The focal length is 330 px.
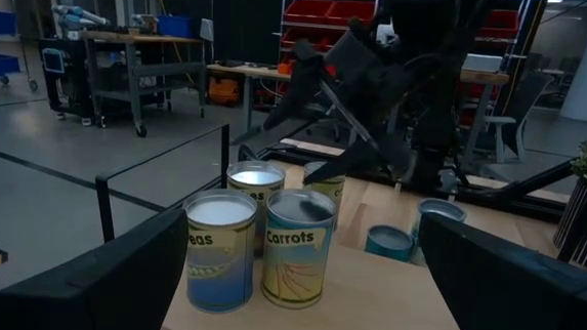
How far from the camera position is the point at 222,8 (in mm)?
3769

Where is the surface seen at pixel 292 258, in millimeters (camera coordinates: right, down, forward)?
(-1, 85, 300)

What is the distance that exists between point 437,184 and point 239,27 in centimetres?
355.8

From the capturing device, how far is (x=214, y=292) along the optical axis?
0.306 m

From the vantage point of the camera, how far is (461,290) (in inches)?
3.47

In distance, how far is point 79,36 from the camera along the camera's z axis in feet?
11.446

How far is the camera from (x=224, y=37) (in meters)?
3.845

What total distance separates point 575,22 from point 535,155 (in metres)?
2.039

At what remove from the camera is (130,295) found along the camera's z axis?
0.228ft

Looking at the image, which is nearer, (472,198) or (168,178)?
(472,198)

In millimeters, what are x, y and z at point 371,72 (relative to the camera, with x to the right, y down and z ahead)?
(65, -78, 284)

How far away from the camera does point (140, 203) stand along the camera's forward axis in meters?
2.251

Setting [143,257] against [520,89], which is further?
[520,89]

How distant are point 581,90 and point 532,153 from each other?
1641 mm

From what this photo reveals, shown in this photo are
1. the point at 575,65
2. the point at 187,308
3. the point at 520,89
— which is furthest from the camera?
the point at 575,65

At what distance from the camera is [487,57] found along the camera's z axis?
2.255m

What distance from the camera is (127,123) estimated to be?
385.9 centimetres

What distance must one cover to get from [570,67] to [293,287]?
527.1 centimetres

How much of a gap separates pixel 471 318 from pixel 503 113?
10.203ft

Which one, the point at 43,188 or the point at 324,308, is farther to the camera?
the point at 43,188

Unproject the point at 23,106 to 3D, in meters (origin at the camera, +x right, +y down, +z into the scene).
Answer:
(-3.538, -0.771, 4.185)

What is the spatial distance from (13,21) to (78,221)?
13.582 ft

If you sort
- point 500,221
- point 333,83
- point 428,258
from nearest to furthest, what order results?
point 428,258, point 333,83, point 500,221
